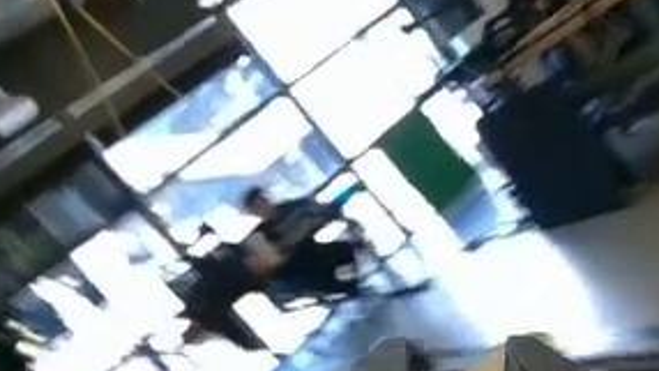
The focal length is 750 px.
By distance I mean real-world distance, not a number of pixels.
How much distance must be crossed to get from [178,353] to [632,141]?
234.7 centimetres

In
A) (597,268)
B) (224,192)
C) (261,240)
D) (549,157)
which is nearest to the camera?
(597,268)

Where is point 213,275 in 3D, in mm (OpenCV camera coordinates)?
(-539, 429, 3583)

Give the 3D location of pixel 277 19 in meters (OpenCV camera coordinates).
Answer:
(-0.267, -0.886, 4.207)

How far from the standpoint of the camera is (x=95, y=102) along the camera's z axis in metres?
4.048

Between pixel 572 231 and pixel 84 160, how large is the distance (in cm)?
244.9

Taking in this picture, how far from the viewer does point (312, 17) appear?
13.850 feet

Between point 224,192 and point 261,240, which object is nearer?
point 261,240

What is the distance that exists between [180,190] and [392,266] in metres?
1.174

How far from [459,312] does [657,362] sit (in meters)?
2.954

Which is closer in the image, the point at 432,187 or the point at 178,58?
the point at 432,187

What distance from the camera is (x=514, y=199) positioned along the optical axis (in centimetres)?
347.5

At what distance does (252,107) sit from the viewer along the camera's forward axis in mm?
4142

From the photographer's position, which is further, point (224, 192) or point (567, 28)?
point (224, 192)

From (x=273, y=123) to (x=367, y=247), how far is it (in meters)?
0.904

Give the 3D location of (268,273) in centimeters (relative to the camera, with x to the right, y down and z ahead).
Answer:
(-28.4, 42.4, 361.7)

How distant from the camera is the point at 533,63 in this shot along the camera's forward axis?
3.391 m

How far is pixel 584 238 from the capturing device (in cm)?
313.9

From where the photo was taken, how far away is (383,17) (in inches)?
165.13

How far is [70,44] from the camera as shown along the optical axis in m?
4.100

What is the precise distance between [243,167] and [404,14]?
1.185 metres

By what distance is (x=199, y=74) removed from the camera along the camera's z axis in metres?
4.153

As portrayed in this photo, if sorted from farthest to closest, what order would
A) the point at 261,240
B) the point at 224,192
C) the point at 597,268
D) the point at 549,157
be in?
1. the point at 224,192
2. the point at 261,240
3. the point at 549,157
4. the point at 597,268
